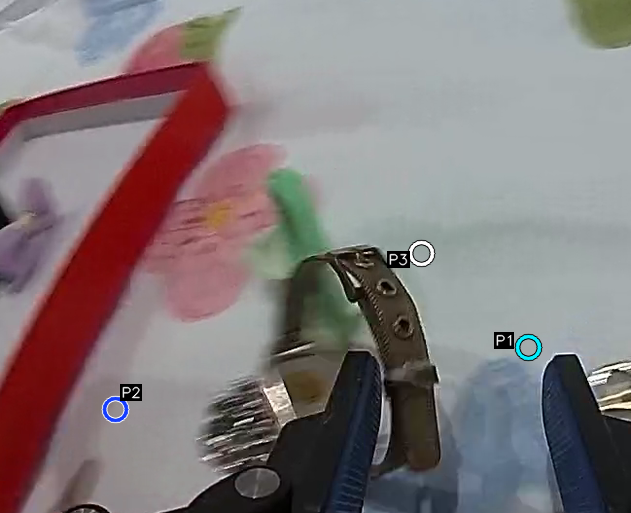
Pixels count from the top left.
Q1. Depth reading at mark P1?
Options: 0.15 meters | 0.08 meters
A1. 0.15 meters

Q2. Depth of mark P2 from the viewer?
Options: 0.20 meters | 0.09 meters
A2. 0.20 meters

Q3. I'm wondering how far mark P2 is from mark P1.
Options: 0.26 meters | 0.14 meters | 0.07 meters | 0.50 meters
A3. 0.14 meters

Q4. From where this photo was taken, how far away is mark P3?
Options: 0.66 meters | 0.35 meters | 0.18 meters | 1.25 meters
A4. 0.18 meters

